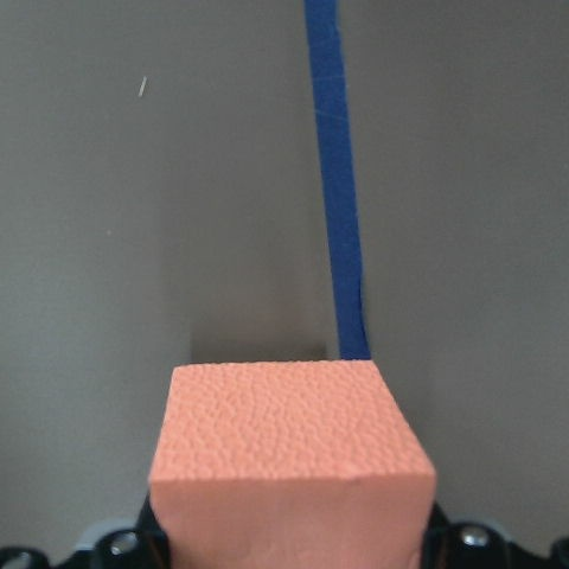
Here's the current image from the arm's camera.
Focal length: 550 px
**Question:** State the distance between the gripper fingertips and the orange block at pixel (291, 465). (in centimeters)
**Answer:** 5.1 centimetres

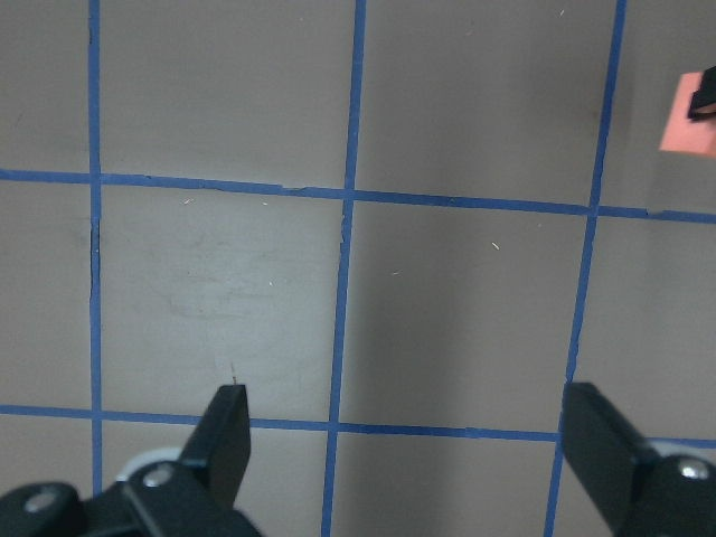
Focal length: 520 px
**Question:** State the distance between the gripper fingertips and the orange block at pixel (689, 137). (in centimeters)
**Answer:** 32.3 centimetres

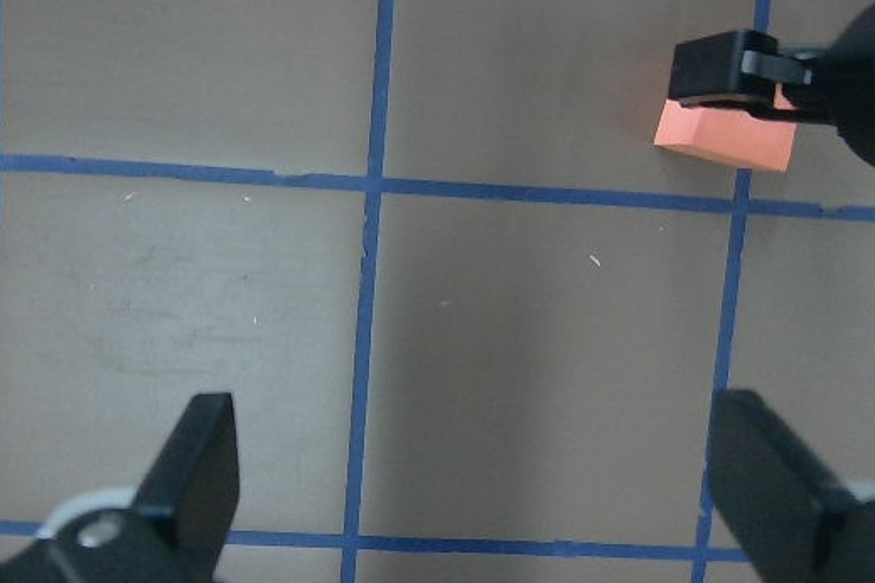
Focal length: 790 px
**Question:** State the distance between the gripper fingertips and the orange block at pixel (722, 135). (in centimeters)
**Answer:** 34.1 centimetres

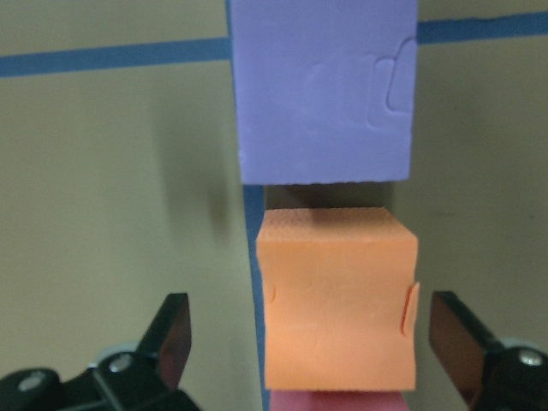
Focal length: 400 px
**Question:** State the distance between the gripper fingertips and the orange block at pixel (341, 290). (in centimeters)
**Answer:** 1.7 centimetres

